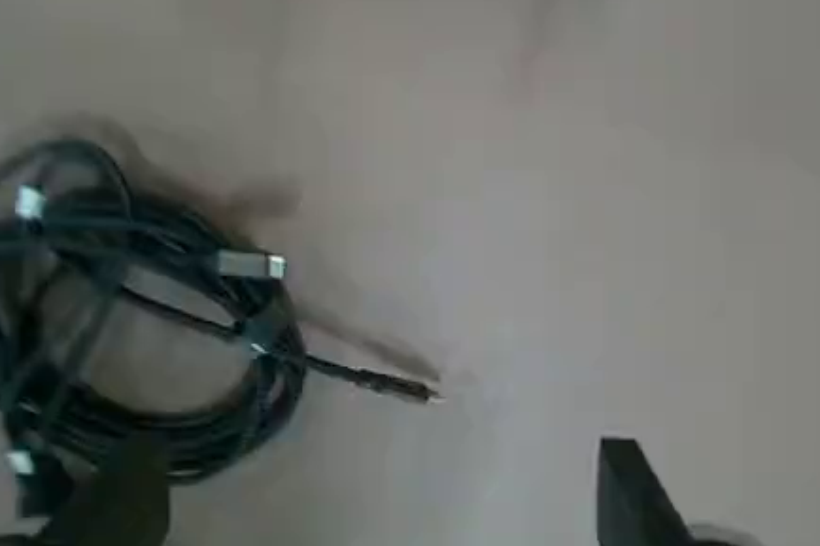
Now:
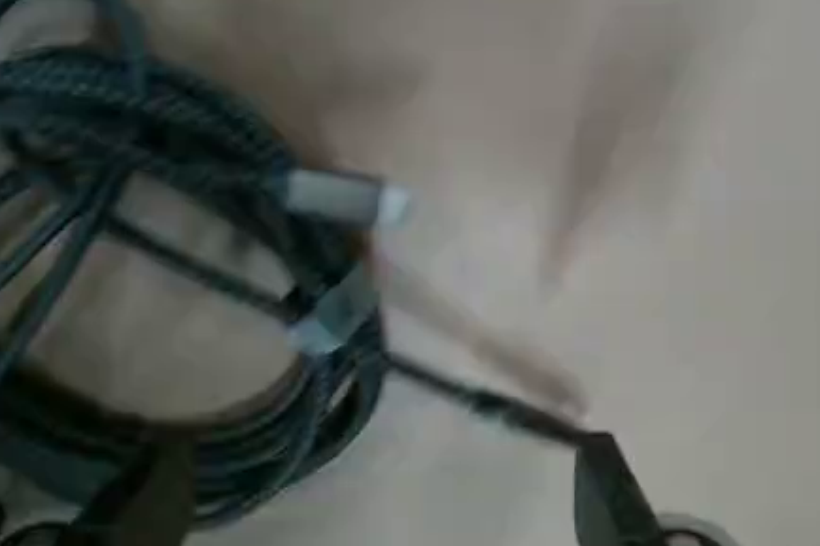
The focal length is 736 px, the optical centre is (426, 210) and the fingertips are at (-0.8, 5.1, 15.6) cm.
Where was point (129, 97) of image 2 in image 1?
[123, 216]
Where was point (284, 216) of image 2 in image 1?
[220, 277]
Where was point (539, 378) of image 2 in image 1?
[406, 360]
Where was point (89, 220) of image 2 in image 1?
[108, 289]
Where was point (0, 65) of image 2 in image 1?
[46, 203]
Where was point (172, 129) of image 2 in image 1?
[151, 230]
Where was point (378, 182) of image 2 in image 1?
[267, 253]
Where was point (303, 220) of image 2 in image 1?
[232, 278]
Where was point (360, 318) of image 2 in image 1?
[275, 334]
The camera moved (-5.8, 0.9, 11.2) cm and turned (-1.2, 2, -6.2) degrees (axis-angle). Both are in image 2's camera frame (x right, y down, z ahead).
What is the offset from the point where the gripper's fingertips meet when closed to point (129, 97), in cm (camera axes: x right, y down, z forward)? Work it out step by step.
In image 1: (123, 216)
Lens distortion: small
Without the rotation = (123, 216) rotated by (1.2, -2, 6.2) degrees = (94, 166)
Disparity in y = 166 − 97 = 69 px
Pixels from centre = 166 − 210 = -44 px
Depth = (focal length × move down − pixels from centre × move ahead) ÷ disparity = (736 × 0.9 − (-44) × 11.2) ÷ 69 = (662.4 − (-492.8)) ÷ 69 = 1155.2 ÷ 69 = 16.7 cm
Right of the camera = (x − centre x) × depth ÷ focal length = (129 − 426) × 16.7 ÷ 736 = -6.7 cm
Down from the camera = (y − centre y) × depth ÷ focal length = (97 − 210) × 16.7 ÷ 736 = -2.6 cm
From the fingertips = (right, down, depth) − fingertips = (-6.7, -2.6, 16.7) − (-0.8, 5.1, 15.6) = (-5.9, -7.7, 1.1) cm
Between the fingers? no
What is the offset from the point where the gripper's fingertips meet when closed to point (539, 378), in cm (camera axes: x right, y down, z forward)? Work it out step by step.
In image 1: (406, 360)
Lens distortion: small
Without the rotation = (406, 360) rotated by (1.2, -2, 6.2) degrees = (365, 340)
Disparity in x = 365 − 539 = -174 px
Pixels from centre = 365 − 426 = -61 px
Depth = (focal length × move right − pixels from centre × move ahead) ÷ disparity = (736 × (-5.8) − (-61) × 11.2) ÷ (-174) = (-4268.8 − (-683.2)) ÷ (-174) = -3585.6 ÷ (-174) = 20.6 cm
Right of the camera = (x − centre x) × depth ÷ focal length = (539 − 426) × 20.6 ÷ 736 = 3.2 cm
Down from the camera = (y − centre y) × depth ÷ focal length = (378 − 210) × 20.6 ÷ 736 = 4.7 cm
From the fingertips = (right, down, depth) − fingertips = (3.2, 4.7, 20.6) − (-0.8, 5.1, 15.6) = (4.0, -0.4, 5.0) cm
Between the fingers? no
